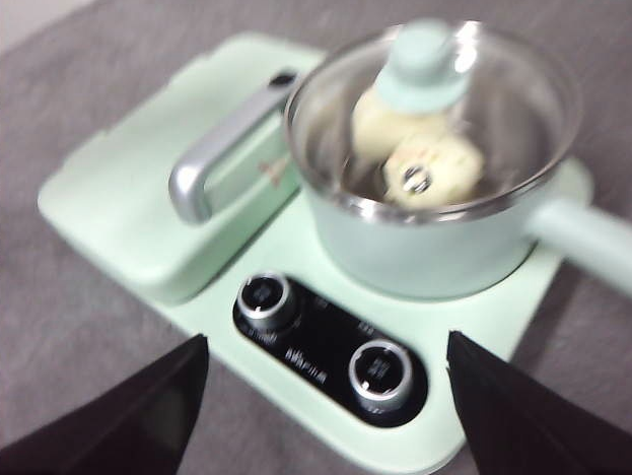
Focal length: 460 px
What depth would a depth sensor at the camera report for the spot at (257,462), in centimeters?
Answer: Approx. 29.6 cm
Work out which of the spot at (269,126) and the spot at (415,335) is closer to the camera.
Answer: The spot at (415,335)
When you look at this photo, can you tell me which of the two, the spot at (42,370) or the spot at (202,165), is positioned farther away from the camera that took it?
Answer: The spot at (42,370)
